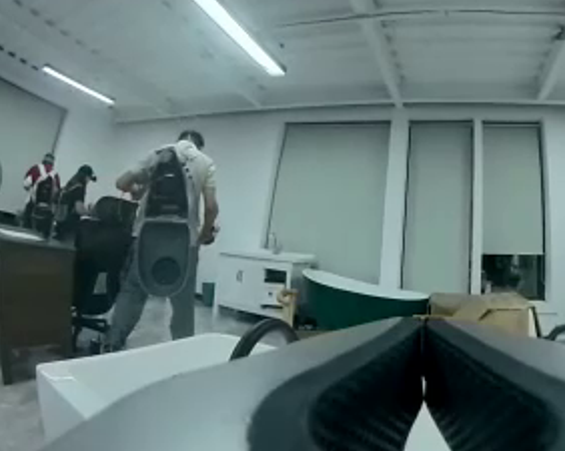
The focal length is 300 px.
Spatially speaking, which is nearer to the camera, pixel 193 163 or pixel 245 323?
pixel 193 163

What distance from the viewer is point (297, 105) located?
3.873 m

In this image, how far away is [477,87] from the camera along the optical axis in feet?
8.618

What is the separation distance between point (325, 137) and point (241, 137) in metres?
1.319

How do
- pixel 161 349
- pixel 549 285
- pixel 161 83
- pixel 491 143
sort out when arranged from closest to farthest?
pixel 161 349, pixel 549 285, pixel 491 143, pixel 161 83

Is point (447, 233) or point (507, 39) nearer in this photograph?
point (507, 39)

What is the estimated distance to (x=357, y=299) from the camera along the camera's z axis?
2859mm

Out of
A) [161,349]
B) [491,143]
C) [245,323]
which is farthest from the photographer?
[245,323]

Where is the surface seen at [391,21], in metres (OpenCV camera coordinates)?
(0.810, -1.757, 2.113)

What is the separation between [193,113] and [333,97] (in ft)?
7.904

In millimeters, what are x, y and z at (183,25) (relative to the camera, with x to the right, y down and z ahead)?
(-1167, -1940, 2872)

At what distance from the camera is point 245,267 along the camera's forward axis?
3.641m

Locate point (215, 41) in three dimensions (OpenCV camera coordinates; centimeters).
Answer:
(-86.1, -192.4, 311.0)

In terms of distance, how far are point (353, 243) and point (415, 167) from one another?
1.196 metres

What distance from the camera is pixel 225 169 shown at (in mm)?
4603

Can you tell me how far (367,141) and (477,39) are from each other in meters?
1.863

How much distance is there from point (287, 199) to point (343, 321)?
180.3 cm

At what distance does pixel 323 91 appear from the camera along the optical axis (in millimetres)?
3661

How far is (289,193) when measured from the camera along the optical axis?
410.7 centimetres

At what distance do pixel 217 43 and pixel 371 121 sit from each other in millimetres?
2039

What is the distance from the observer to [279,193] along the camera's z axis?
13.719 feet

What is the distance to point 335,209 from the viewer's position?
3.773 metres
